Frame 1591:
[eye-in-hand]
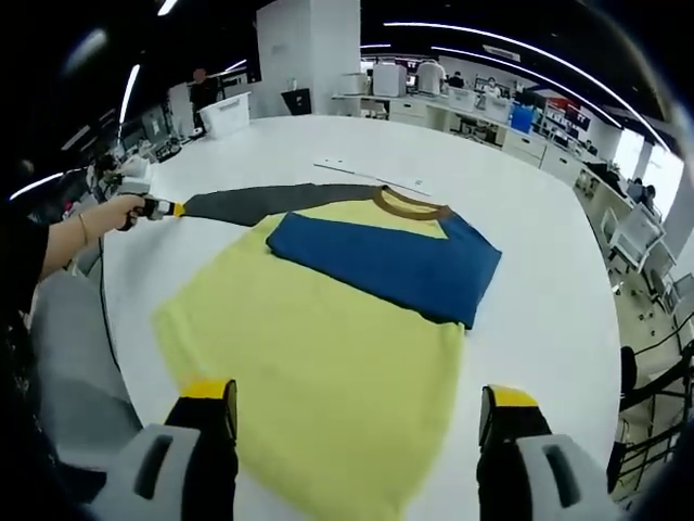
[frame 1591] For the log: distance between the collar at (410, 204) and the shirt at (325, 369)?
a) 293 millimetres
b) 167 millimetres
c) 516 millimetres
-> a
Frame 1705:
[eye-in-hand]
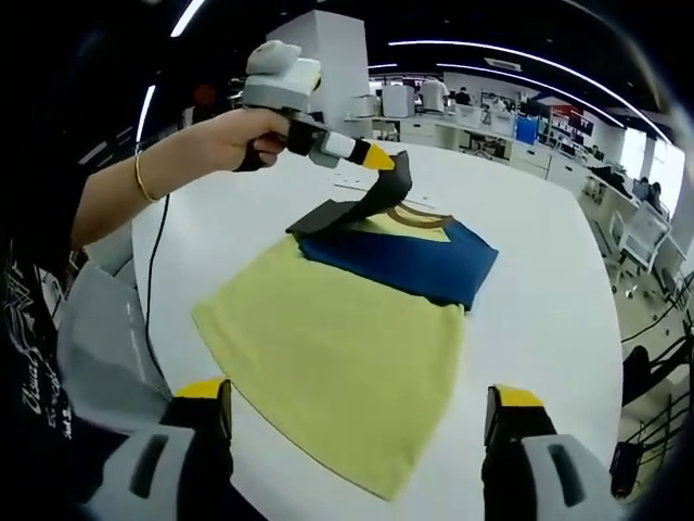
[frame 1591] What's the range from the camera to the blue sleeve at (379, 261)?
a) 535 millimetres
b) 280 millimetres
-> b
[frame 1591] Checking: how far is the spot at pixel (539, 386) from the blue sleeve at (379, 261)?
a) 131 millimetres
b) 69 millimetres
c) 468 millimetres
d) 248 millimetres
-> d
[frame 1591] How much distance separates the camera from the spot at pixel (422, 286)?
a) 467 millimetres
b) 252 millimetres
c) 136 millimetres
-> b
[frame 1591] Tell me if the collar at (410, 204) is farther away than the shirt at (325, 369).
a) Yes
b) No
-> a
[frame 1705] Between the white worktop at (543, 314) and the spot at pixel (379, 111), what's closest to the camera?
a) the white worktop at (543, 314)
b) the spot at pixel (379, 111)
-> a
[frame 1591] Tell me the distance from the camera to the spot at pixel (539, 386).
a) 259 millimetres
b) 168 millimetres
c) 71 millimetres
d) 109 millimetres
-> b
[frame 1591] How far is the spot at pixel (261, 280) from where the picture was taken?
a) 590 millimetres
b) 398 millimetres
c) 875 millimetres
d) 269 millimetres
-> d
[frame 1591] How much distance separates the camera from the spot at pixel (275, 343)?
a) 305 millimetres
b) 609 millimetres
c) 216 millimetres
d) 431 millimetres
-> c
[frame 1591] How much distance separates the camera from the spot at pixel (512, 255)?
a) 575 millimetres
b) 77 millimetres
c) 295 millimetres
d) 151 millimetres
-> c
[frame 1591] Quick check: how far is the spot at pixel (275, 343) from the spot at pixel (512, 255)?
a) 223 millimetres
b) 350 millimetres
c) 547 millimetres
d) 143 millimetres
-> b
